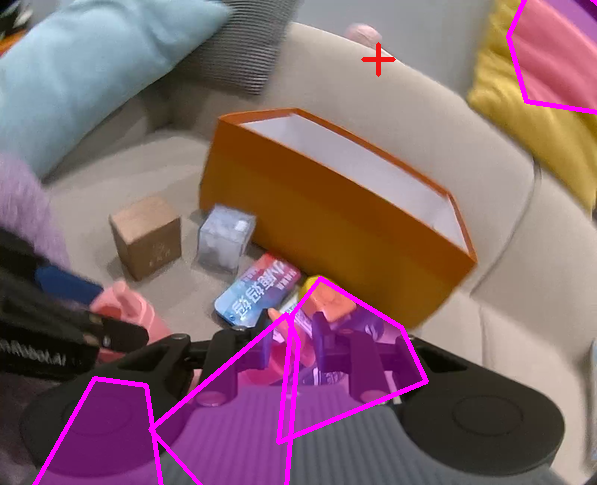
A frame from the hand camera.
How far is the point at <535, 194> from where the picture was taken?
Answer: 12.7 inches
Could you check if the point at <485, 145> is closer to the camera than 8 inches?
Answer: no
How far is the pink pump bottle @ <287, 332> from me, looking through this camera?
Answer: 4.7 inches
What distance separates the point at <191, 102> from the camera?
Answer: 17.6 inches
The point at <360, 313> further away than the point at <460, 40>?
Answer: no
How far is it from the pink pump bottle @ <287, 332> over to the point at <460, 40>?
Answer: 24.5 inches
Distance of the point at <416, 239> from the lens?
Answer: 8.5 inches
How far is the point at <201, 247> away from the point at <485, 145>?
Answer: 15.7 inches
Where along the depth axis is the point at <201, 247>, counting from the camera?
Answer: 9.8 inches
